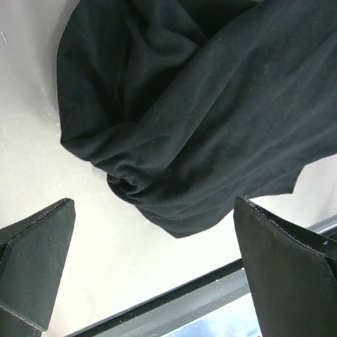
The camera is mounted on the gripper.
L/R offset to the black t-shirt at (204, 105)	right by 3.0 cm
fingertips to the black t-shirt at (204, 105) along approach axis	5.3 cm
